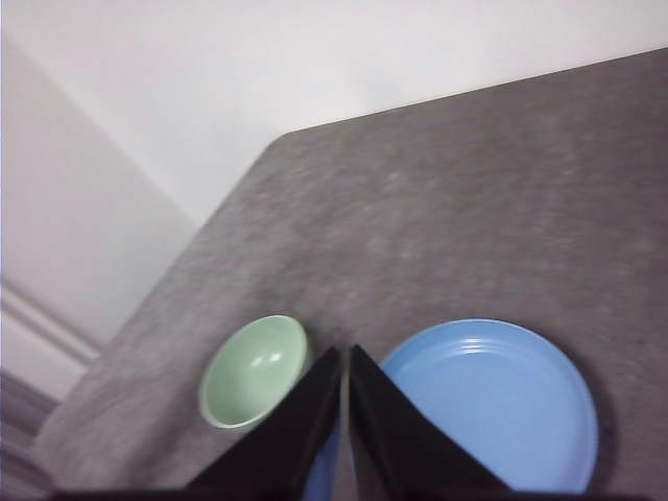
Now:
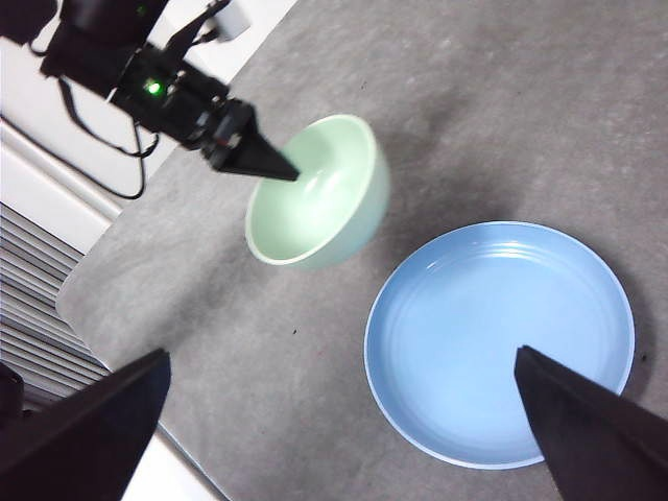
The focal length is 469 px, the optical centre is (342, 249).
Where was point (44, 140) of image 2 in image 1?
[23, 289]
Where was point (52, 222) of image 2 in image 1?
[25, 372]
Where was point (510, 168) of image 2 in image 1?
[463, 274]
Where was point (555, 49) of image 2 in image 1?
[485, 174]
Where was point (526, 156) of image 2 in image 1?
[474, 262]
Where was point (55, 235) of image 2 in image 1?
[28, 384]
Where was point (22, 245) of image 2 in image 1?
out of view
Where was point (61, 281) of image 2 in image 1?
[30, 434]
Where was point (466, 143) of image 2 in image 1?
[422, 256]
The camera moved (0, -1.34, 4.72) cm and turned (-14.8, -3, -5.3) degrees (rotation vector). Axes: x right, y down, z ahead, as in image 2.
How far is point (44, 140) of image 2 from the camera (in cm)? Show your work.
In image 1: (23, 289)
Lens distortion: small
Corrected for the turn = (23, 289) rotated by (14.8, 3, 5.3) degrees = (55, 139)
Shift in x = 55 - 44 = 11 px
Pixels from centre = 55 - 342 = -287 px
Depth = (focal length * move right - pixels from centre * move ahead) / shift = (469 * 0 - (-287) * 4.72) / 11 = (0 - (-1354.64)) / 11 = 1354.64 / 11 = 123.1 cm
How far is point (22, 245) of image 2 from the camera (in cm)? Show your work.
In image 1: out of view, so can't triangulate
Depth ≈ 128.2 cm
